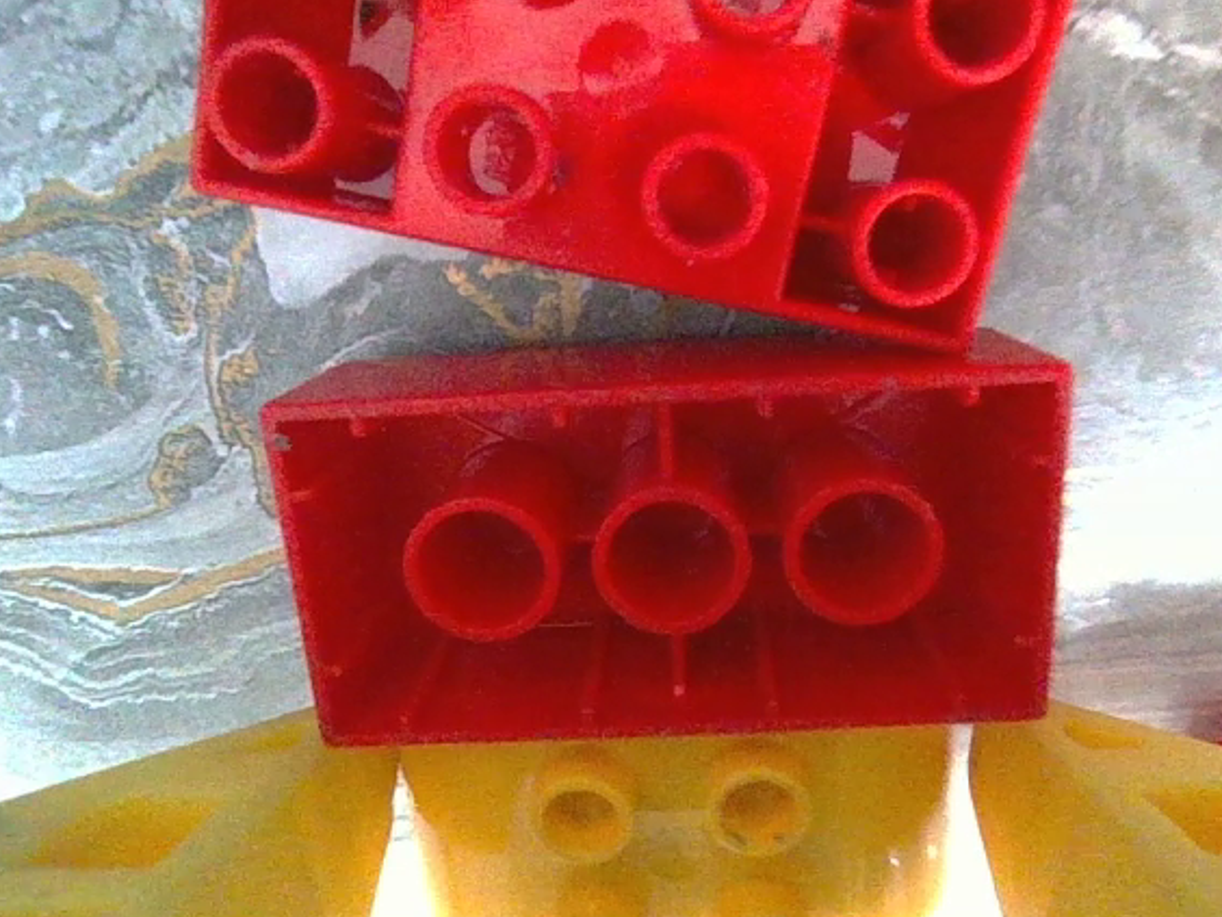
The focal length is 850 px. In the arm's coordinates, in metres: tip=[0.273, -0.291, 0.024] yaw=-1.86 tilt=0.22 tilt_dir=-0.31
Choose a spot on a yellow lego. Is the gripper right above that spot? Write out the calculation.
Yellow lego: at (668, 859)
Where the gripper would land: (679, 746)
Offset right in the image ≈ -0.001 m
Offset up in the image ≈ -0.007 m
Image right, in the arm's axes = (cos(yaw), sin(yaw)) = (cos(-1.86), sin(-1.86)) = (-0.285, -0.958)
Image up, in the arm's axes = (-sin(yaw), cos(yaw)) = (0.958, -0.285)
Move = offset right × image right + offset up × image up = -0.001 × (-0.285, -0.958) + (-0.007) × (0.958, -0.285) = (-0.006, 0.003) m
Target = tip + move = (0.273, -0.291) + (-0.006, 0.003) = (0.267, -0.288) m
Length of the move = √((-0.006)² + 0.003²) = 0.007 m
Lined up (within 0.02 m)? 0.007 < 0.02, so yes
